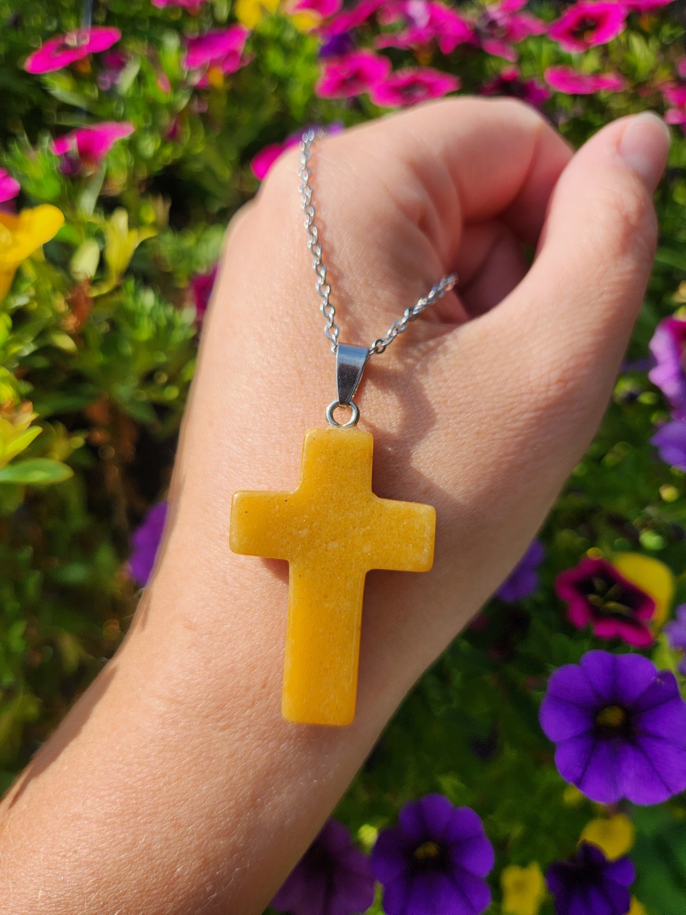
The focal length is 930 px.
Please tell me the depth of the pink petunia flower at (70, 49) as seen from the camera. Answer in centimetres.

44 centimetres from the camera.

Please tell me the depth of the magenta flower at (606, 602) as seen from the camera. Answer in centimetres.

33 centimetres from the camera.

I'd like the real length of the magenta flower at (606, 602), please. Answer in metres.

Around 0.04 metres, longest side.

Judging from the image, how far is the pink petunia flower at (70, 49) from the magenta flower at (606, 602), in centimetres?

It comes to 35 centimetres.

